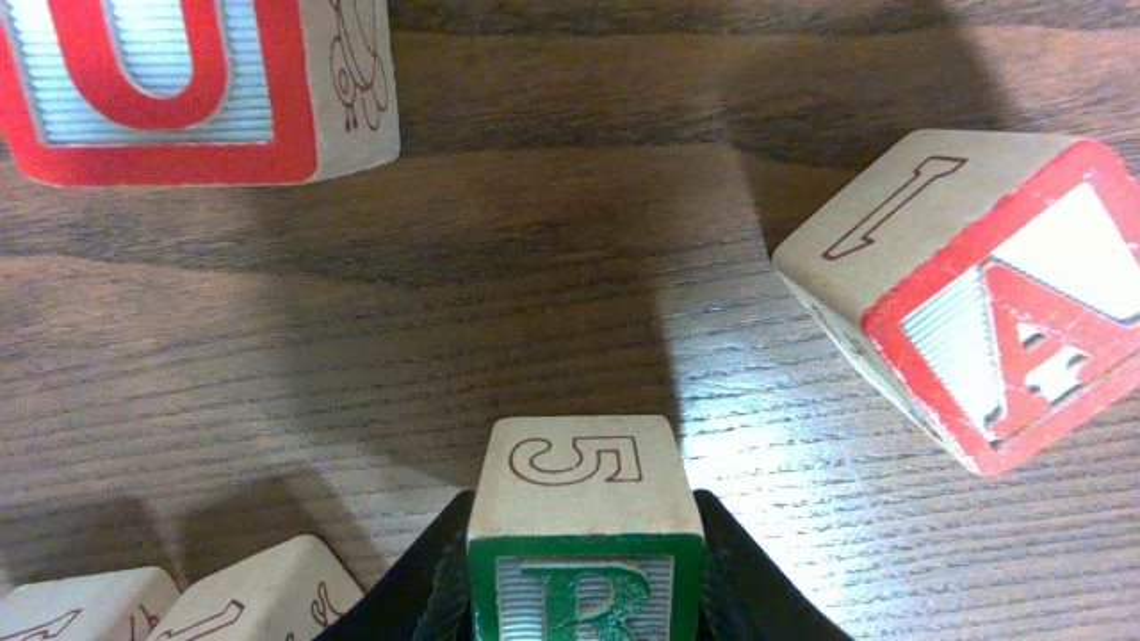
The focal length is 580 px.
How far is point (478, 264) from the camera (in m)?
0.09
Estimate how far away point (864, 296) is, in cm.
6.5
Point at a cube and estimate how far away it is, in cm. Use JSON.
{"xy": [959, 267], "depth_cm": 6.1}
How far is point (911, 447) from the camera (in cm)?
10.4
